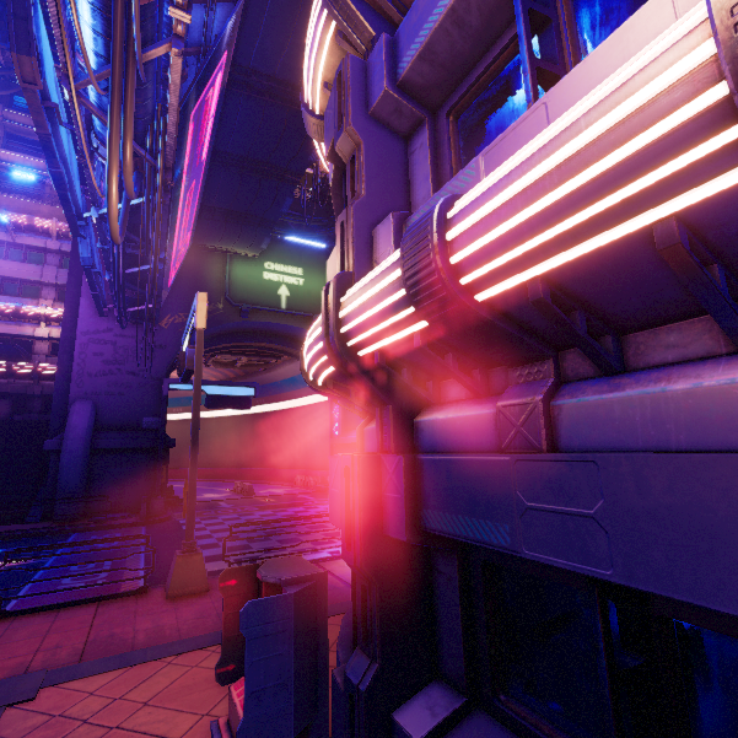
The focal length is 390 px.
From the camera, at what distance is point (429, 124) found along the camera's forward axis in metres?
4.59

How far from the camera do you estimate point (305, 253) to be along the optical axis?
29.3 meters

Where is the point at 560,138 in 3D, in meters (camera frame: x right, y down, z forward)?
(0.92, -1.10, 1.90)

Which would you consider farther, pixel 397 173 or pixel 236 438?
pixel 236 438

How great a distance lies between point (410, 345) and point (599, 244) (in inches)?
71.7

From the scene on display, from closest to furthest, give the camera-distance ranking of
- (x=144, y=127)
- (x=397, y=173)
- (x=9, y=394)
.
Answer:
(x=397, y=173) < (x=144, y=127) < (x=9, y=394)

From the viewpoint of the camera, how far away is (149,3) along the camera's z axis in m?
7.20

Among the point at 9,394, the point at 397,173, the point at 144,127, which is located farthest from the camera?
the point at 9,394

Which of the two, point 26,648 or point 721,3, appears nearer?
point 721,3

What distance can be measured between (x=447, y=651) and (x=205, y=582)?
23.5ft

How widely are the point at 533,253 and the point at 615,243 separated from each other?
1.23 feet

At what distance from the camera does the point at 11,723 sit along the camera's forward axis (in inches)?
179

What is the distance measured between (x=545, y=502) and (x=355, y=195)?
374cm

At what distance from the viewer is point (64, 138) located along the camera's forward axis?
36.8 ft

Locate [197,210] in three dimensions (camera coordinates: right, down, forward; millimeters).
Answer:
(-8198, -7536, 18690)

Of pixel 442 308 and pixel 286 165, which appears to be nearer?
pixel 442 308

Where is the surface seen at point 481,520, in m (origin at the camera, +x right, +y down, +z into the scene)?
(0.82, 1.10, 2.87)

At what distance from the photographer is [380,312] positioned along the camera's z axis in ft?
11.0

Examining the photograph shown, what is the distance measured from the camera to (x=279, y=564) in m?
3.82

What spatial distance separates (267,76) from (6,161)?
42.3 metres

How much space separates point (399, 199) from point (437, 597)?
4.33 meters

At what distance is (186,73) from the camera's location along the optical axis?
12.0m

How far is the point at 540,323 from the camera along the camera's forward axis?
2678 millimetres
